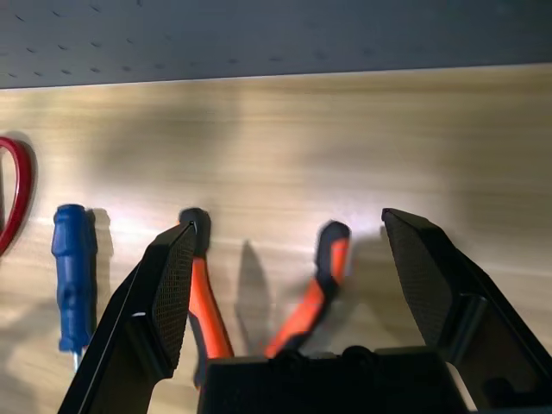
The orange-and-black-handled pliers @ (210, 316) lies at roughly 7.2 inches from the camera.
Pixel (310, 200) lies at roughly 7.4 inches from the camera.
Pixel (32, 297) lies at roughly 8.8 inches from the camera.
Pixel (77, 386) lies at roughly 2.5 inches from the camera.
